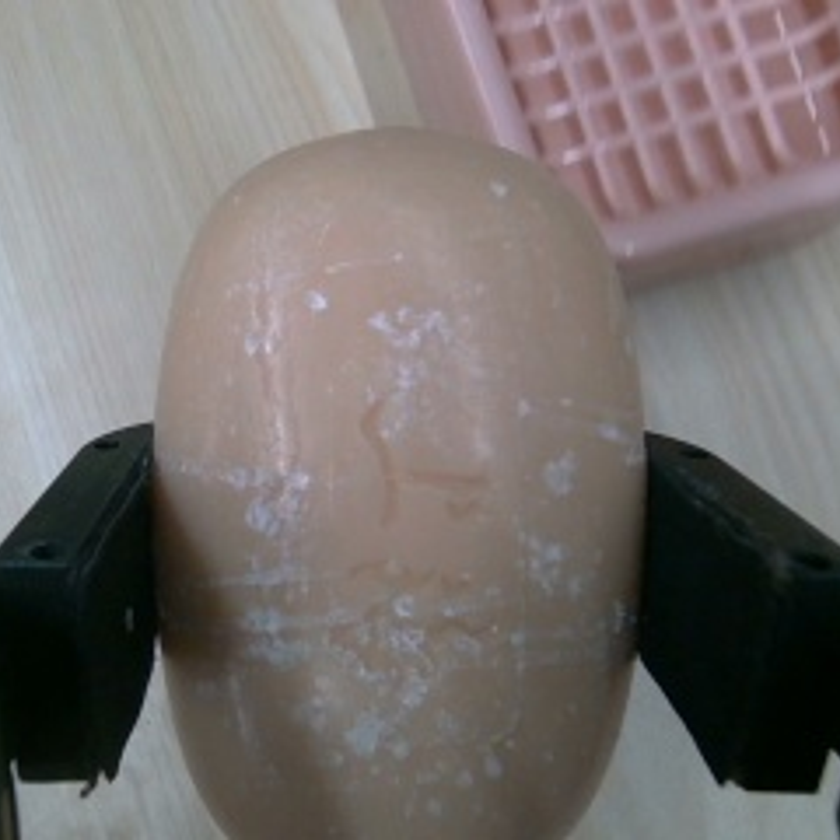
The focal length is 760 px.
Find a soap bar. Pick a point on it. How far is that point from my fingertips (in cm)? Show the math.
Where the fingertips would meet: at (373, 463), depth ≈ 11.2 cm
Soap bar: at (400, 435), depth ≈ 7.1 cm
Ahead = object depth − fingertip depth = 7.1 − 11.2 = -4.1 cm
Right of the fingertips ≈ -0.1 cm
Down from the fingertips ≈ -0.5 cm
Distance = √(ahead² + right² + down²) = √((-4.1)² + (-0.1)² + (-0.5)²) = 4.1 cm
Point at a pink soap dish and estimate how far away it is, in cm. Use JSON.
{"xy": [687, 155], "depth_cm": 14.5}
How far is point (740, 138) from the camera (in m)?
0.148
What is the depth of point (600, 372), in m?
0.077
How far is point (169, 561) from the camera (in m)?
0.080
